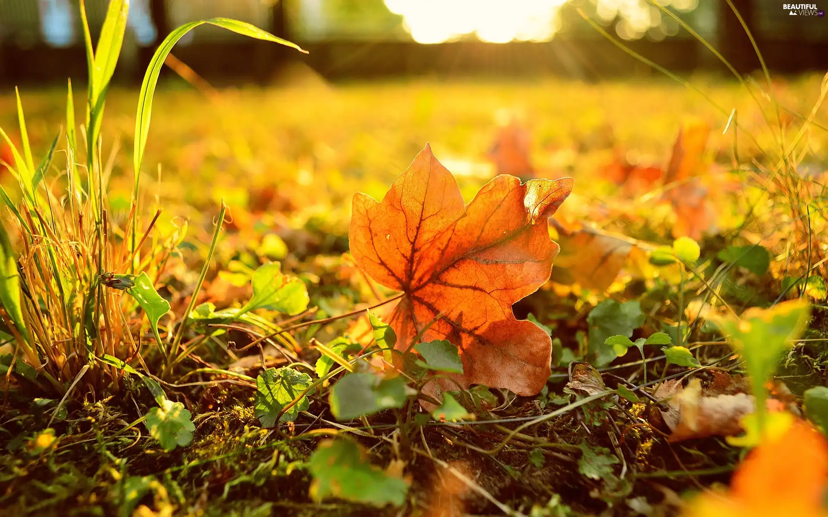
> Give me the range from the camera to the green weed sprout seen at <763, 341>. [meters] Reply in plain English.
The camera depth at the green weed sprout seen at <763, 341> is 0.16 metres.
> Give me the range from the camera to the green grass blade seen at <158, 66>. [meters] Reply in plain English.
The camera depth at the green grass blade seen at <158, 66> is 0.24 metres.
> Give me the range from the camera to pixel <492, 232>. [meters] Reply in plain English.
The camera depth at pixel <492, 232> is 0.23 metres.
> Give me the range from the camera to the fallen dried leaf seen at <464, 266>. [meters] Reply in plain English.
The camera depth at the fallen dried leaf seen at <464, 266> is 0.24 metres.
